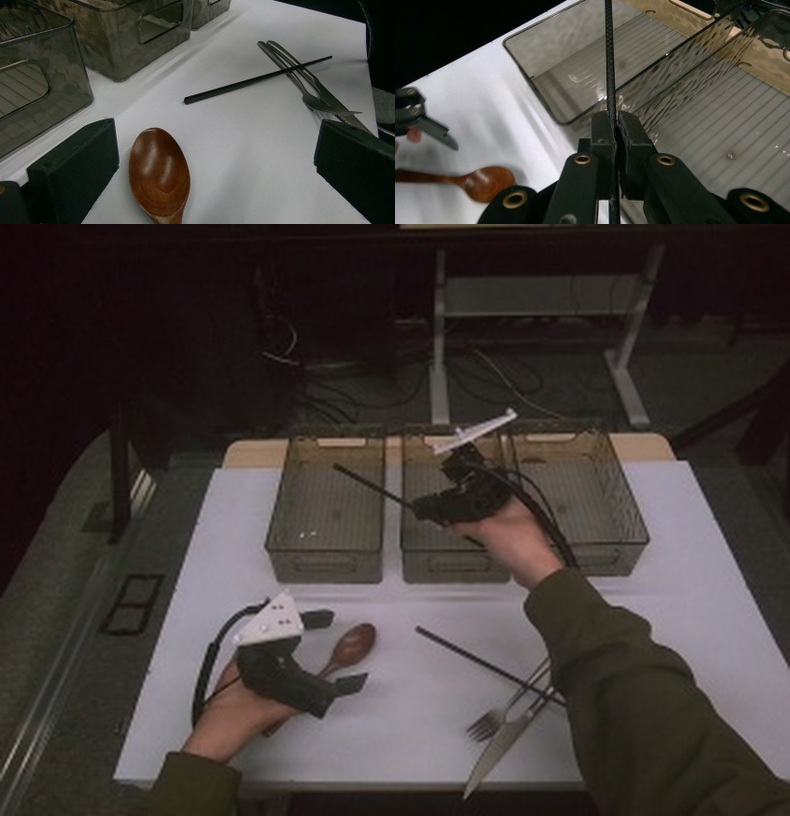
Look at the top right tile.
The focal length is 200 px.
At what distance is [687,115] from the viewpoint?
0.808ft

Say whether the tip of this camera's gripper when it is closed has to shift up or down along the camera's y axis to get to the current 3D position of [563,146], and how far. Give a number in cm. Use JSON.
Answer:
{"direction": "down", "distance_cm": 3.6}

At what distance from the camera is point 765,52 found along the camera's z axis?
24.4 cm

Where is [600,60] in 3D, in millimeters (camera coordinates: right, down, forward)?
(13, -79, 315)

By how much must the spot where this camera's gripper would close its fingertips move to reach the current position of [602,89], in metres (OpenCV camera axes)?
(0.005, -0.037, 0.172)

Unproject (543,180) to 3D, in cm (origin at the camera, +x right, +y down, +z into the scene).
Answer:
(-5.6, 7.9, 23.3)

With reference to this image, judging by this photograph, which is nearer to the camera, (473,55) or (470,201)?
(470,201)

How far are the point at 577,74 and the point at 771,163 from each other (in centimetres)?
25.5

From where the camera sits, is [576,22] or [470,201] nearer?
[470,201]

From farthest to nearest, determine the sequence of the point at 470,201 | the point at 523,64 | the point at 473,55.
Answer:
the point at 473,55
the point at 523,64
the point at 470,201

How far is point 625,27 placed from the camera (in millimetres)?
347

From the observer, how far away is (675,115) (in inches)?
9.78

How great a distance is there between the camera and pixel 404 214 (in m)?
0.237

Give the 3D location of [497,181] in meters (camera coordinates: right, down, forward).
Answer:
(-0.105, 0.078, 0.225)

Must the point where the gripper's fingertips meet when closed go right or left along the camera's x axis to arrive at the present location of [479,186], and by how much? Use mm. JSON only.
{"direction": "left", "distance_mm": 136}

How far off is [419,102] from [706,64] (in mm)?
289

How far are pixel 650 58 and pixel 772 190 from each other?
0.208 metres

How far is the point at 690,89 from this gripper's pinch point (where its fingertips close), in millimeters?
157

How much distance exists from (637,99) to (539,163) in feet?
0.453

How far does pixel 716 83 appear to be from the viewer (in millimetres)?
264

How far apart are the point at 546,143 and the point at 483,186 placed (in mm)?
84

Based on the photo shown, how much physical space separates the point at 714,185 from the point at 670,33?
23.5cm

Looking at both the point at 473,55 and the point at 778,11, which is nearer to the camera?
the point at 778,11

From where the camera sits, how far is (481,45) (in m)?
0.431

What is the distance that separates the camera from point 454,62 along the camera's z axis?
37.2 cm

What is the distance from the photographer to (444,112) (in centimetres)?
31.2

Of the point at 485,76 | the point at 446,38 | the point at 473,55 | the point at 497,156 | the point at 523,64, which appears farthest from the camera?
the point at 446,38
